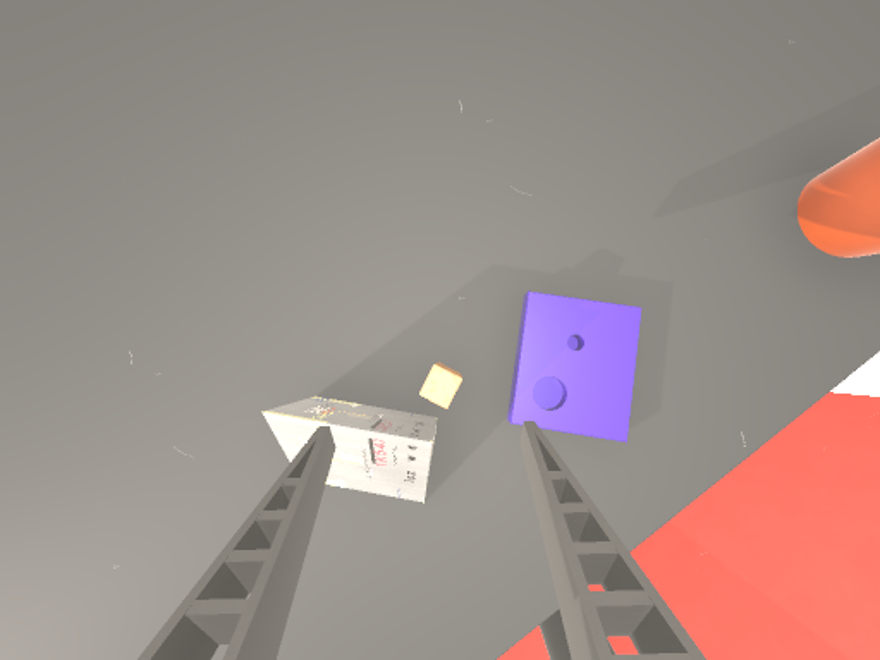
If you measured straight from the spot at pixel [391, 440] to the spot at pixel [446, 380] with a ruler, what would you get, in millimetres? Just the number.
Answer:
39
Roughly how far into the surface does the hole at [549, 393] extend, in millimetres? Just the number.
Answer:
7
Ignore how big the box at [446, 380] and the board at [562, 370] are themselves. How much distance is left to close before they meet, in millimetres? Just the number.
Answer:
34
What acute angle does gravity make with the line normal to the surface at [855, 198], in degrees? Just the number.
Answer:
83
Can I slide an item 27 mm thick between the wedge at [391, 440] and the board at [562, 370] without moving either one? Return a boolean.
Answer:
true
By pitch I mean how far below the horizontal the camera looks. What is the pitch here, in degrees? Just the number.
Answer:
85
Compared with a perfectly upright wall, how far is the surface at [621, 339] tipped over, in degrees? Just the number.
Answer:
90
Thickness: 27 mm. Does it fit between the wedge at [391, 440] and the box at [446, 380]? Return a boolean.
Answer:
false
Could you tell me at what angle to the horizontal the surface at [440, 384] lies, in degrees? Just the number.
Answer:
0
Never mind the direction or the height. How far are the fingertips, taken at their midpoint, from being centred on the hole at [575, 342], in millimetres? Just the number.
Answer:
93
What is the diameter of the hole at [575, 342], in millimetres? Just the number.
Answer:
10
